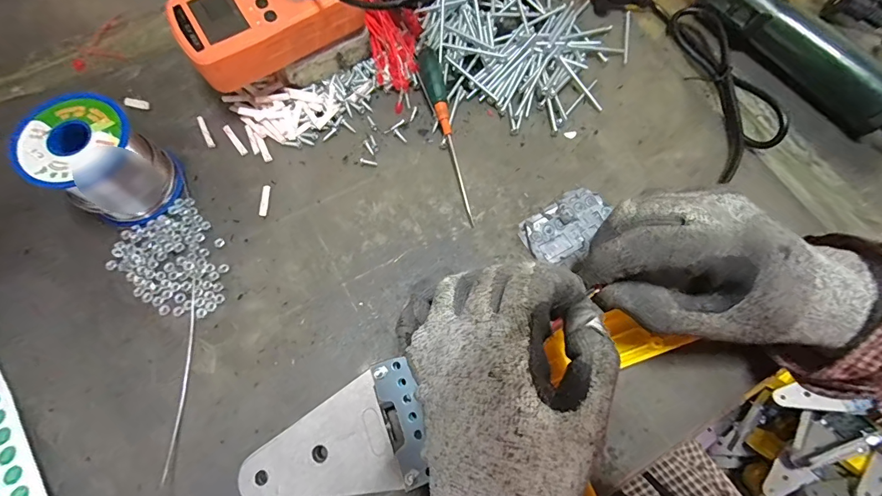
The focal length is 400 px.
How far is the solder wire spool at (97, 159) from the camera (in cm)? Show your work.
Edge pixels: (36, 107), (153, 219)
Real size across the view ~ 11.0 cm
Size in pixels = sqrt((153 - 36)**2 + (219 - 107)**2) = 162 px
Distance = focal length * real size / size in pixels = 400 * 11.0 / 162 = 27.2 cm
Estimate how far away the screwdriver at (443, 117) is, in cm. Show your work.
Edge pixels: (432, 49), (470, 226)
Real size across the view ~ 14.2 cm
Size in pixels = sqrt((470 - 432)**2 + (226 - 49)**2) = 181 px
Distance = focal length * real size / size in pixels = 400 * 14.2 / 181 = 31.4 cm
